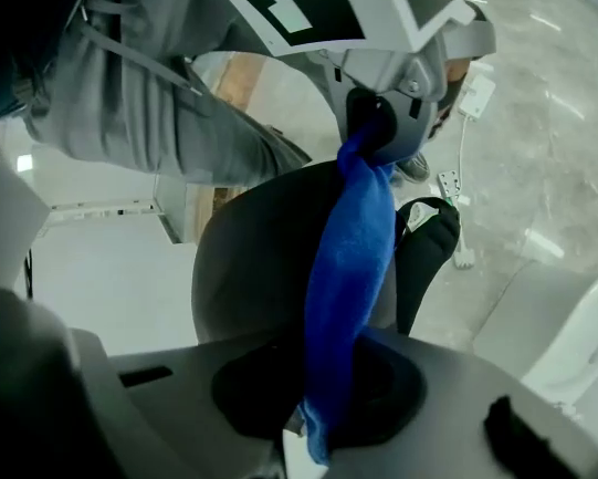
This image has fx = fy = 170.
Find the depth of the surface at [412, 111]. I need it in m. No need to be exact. 0.09
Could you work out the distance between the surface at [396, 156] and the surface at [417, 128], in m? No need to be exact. 0.04
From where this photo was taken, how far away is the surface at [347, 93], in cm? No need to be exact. 11
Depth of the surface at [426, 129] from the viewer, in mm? 90
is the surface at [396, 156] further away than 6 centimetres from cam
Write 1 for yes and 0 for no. 1
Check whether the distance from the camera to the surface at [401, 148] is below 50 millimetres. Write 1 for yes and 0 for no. 0
